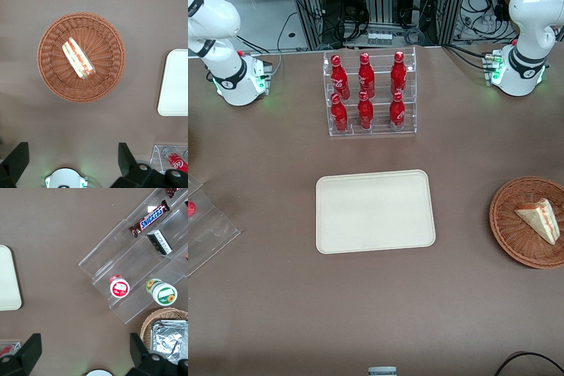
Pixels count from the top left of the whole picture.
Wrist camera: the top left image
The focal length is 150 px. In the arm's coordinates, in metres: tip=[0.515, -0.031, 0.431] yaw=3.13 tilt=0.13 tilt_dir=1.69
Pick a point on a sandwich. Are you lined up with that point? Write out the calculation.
Sandwich: pixel (78, 58)
Where the gripper would land: (80, 77)
Offset right in the picture ~ -0.003 m
Offset up in the picture ~ 0.073 m
Picture right, in the arm's axes = (cos(yaw), sin(yaw)) = (cos(3.13), sin(3.13)) = (-1.000, 0.012)
Picture up, in the arm's axes = (-sin(yaw), cos(yaw)) = (-0.012, -1.000)
Move = offset right * picture right + offset up * picture up = -0.003 * (-1.000, 0.012) + 0.073 * (-0.012, -1.000) = (0.002, -0.073) m
New position = tip + move = (0.515, -0.031) + (0.002, -0.073) = (0.517, -0.104) m
Distance to move = sqrt(0.002**2 + (-0.073)**2) = 0.073 m
Lined up (within 0.02 m)? 0.073 >= 0.02, so no
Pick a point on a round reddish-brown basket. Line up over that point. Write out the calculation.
Round reddish-brown basket: pixel (50, 83)
Where the gripper would land: (80, 77)
Offset right in the picture ~ -0.105 m
Offset up in the picture ~ -0.009 m
Picture right, in the arm's axes = (cos(yaw), sin(yaw)) = (cos(3.13), sin(3.13)) = (-1.000, 0.012)
Picture up, in the arm's axes = (-sin(yaw), cos(yaw)) = (-0.012, -1.000)
Move = offset right * picture right + offset up * picture up = -0.105 * (-1.000, 0.012) + (-0.009) * (-0.012, -1.000) = (0.105, 0.008) m
New position = tip + move = (0.515, -0.031) + (0.105, 0.008) = (0.620, -0.023) m
Distance to move = sqrt(0.105**2 + 0.008**2) = 0.105 m
Lined up before the move (within 0.02 m)? 0.105 >= 0.02, so no
